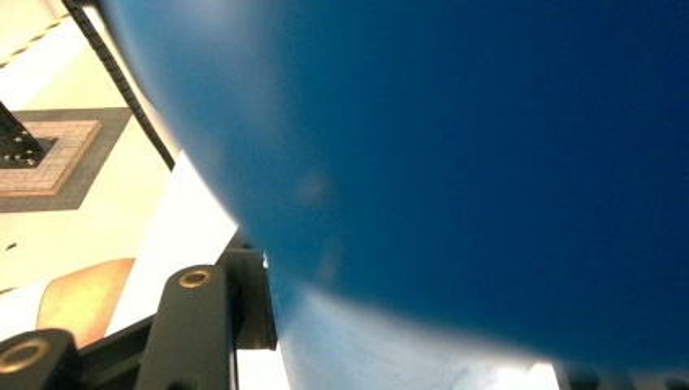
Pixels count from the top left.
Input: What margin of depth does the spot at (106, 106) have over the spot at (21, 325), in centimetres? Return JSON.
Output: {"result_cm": 47.6}
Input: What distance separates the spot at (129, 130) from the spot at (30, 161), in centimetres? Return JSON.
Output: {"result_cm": 16.9}
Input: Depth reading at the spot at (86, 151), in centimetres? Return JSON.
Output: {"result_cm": 67.0}
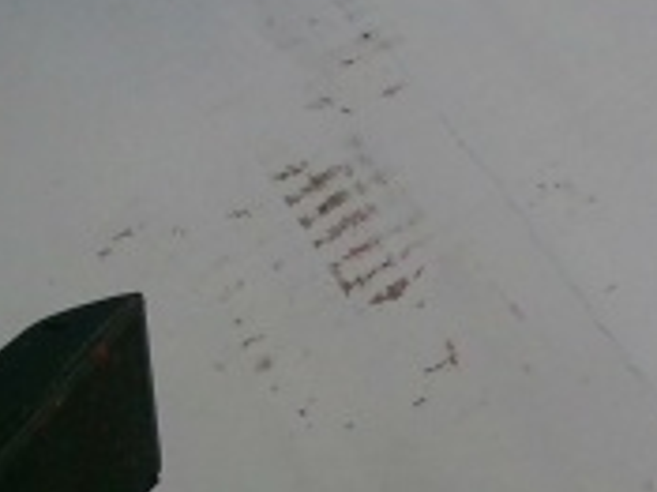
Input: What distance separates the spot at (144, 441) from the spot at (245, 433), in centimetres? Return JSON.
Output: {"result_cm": 19.4}
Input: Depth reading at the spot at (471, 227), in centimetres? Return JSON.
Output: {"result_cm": 32.2}
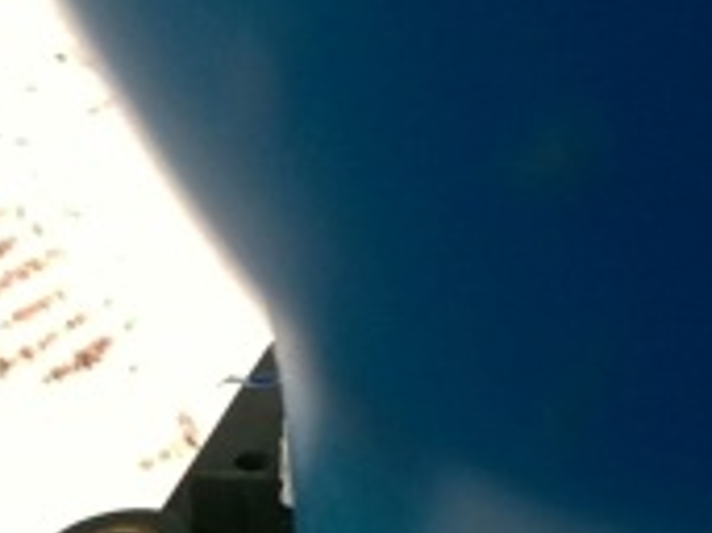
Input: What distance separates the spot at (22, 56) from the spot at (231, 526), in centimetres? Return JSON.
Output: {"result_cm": 25.0}
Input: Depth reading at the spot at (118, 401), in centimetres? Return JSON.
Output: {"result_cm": 20.0}
